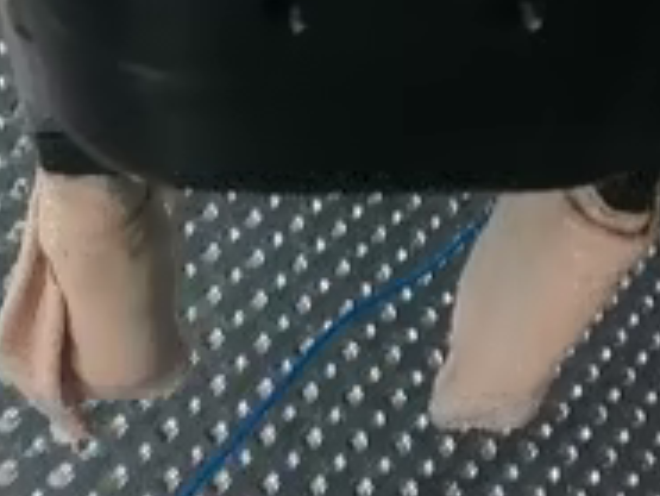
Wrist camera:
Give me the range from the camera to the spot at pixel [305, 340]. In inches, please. 17.7 in.
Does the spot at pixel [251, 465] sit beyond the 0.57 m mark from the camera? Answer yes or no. No.
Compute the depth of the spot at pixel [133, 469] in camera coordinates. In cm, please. 39.7 cm.
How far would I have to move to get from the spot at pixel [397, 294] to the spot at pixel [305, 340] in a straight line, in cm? 5.3 cm.
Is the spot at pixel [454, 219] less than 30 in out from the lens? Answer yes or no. Yes.
